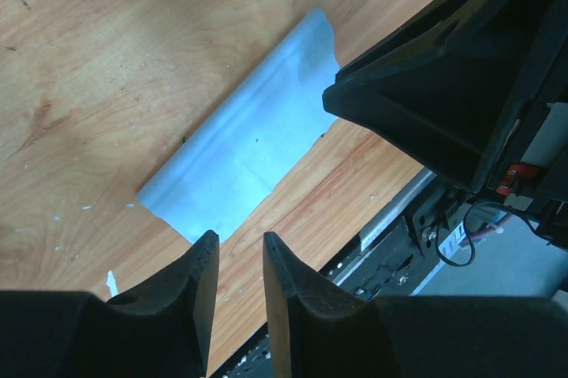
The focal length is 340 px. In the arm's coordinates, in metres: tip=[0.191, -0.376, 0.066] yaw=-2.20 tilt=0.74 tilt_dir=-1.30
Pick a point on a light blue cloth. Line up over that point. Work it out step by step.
Light blue cloth: at (255, 138)
Going straight down, the gripper lands at: (194, 198)
Error right in the image ~ 0.038 m
Error up in the image ~ 0.033 m
Image right, in the arm's axes = (cos(yaw), sin(yaw)) = (cos(-2.20), sin(-2.20)) = (-0.589, -0.808)
Image up, in the arm's axes = (-sin(yaw), cos(yaw)) = (0.808, -0.589)
Move = error right * image right + error up * image up = 0.038 * (-0.589, -0.808) + 0.033 * (0.808, -0.589) = (0.004, -0.050) m
Target = tip + move = (0.191, -0.376) + (0.004, -0.050) = (0.195, -0.426) m
Distance to move = sqrt(0.004**2 + (-0.050)**2) = 0.050 m
Lined up to begin with (within 0.02 m)? 0.050 >= 0.02, so no
